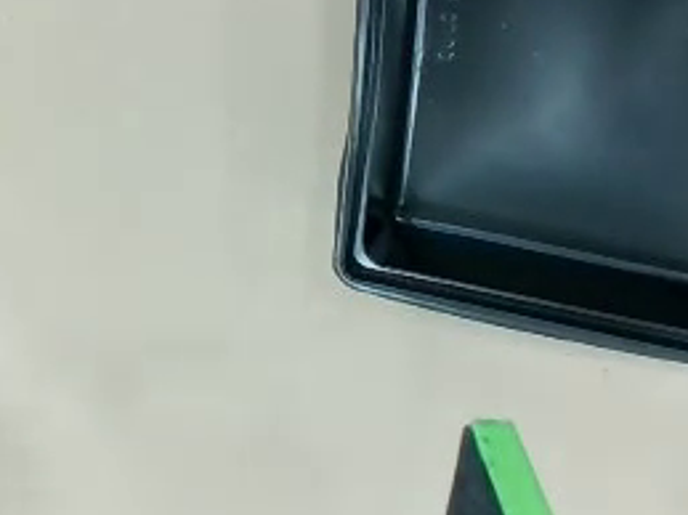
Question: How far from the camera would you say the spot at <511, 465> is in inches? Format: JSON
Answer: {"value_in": 5}

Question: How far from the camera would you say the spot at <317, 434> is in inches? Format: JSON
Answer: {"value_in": 15}

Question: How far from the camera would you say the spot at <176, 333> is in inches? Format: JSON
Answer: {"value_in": 15}

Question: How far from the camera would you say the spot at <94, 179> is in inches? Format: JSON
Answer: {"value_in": 14}

